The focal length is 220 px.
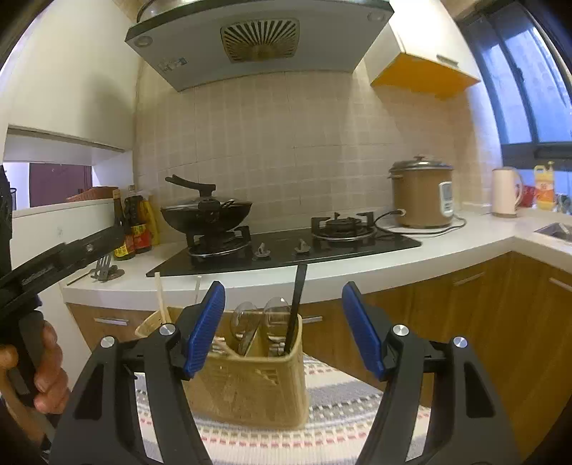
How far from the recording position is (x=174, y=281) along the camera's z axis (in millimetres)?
445

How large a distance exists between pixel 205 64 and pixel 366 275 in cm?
100.1

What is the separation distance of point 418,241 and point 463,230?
26.1 cm

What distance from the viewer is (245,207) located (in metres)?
0.66

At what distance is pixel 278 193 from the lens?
3.142 feet

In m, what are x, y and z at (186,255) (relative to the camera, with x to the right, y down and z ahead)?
(-0.311, 0.070, 0.648)

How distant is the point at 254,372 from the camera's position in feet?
0.54

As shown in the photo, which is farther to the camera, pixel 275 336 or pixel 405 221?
pixel 405 221

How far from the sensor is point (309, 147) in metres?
0.93

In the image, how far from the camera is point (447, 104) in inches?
34.22

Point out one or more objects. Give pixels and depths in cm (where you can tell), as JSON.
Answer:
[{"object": "brown rice cooker", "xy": [422, 193], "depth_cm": 65.1}, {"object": "gas hob", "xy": [286, 247]}, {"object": "woven utensil holder", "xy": [250, 379], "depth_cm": 16.8}, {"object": "black-handled utensil", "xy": [295, 307], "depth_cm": 21.5}, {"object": "striped cloth", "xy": [322, 411], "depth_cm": 21.2}, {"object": "lidded wok", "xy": [207, 215]}]

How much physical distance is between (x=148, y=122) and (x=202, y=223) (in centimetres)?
75.9

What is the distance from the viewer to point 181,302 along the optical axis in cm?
40.4

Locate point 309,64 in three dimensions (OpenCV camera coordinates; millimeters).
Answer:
(119, -795, 810)

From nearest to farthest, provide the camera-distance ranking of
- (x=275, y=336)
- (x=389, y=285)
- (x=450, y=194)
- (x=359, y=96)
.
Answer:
1. (x=275, y=336)
2. (x=389, y=285)
3. (x=450, y=194)
4. (x=359, y=96)

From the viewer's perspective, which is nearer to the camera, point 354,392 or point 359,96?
point 354,392

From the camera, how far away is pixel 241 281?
425 millimetres

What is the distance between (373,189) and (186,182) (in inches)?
31.67
